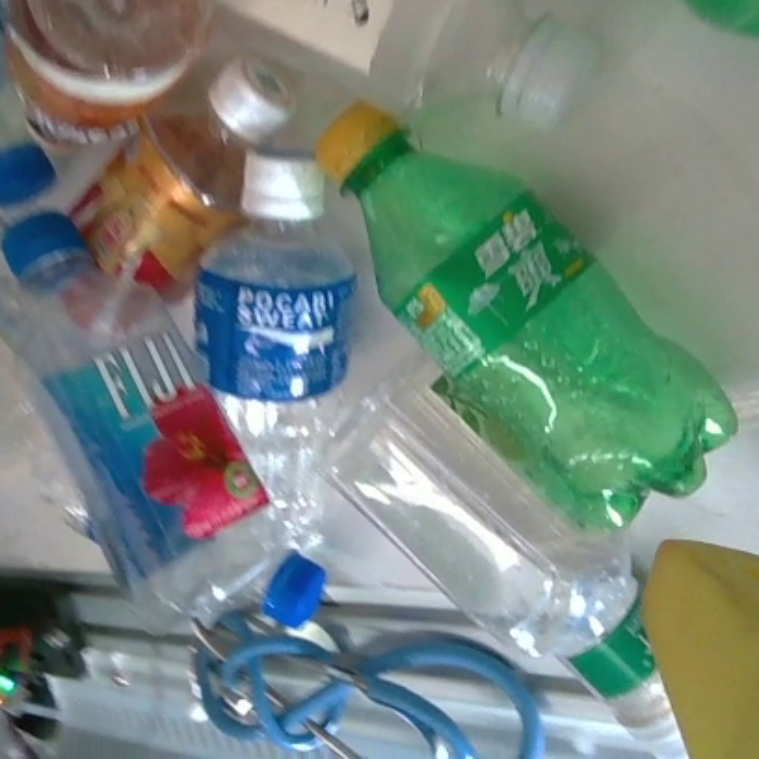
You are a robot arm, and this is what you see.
If the blue label located at (270, 341) and the green bottle located at (596, 406) are sorted by x with reverse=True, which ends up last, the green bottle located at (596, 406) or the blue label located at (270, 341)? The blue label
Is it wrong to say that the white cap located at (250, 93) sits left of the green bottle located at (596, 406) from the camera's point of view? No
Suppose a robot must pull the white cap located at (250, 93), not push it, so it ends up further off-centre in the image. Which side of the white cap located at (250, 93) should the gripper hold, left or right? Left
If y coordinates were measured upward from the bottom edge of the photo, which of the blue cap located at (298, 581) or the blue label located at (270, 341) would have the smaller y? The blue cap
If someone wrote a plus sign in front of their answer for the length of the white cap located at (250, 93) minus the length of the green bottle located at (596, 406), did they err? Yes
